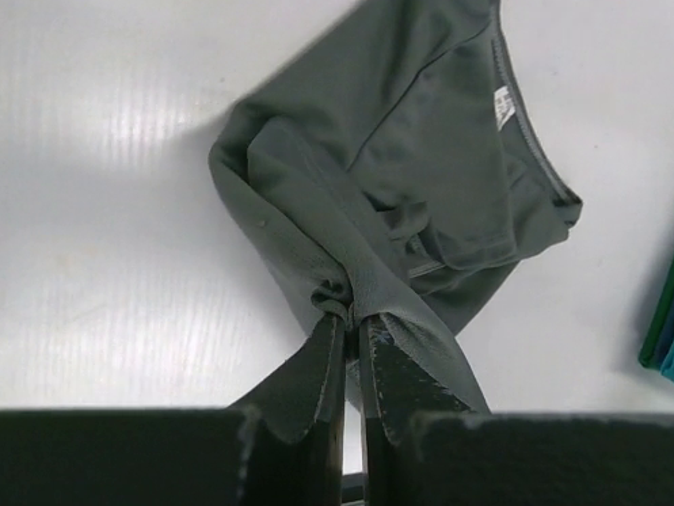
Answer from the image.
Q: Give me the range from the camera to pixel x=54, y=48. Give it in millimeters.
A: Around 230 millimeters.
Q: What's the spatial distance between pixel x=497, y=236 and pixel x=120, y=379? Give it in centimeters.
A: Around 24.8 centimeters.
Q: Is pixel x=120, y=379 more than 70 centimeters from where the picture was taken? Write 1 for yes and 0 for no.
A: 0
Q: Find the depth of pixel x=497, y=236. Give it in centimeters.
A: Around 35.8 centimeters.
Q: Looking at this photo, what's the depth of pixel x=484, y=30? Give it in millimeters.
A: Around 316 millimeters.
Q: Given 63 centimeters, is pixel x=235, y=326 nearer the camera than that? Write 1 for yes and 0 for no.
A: 1
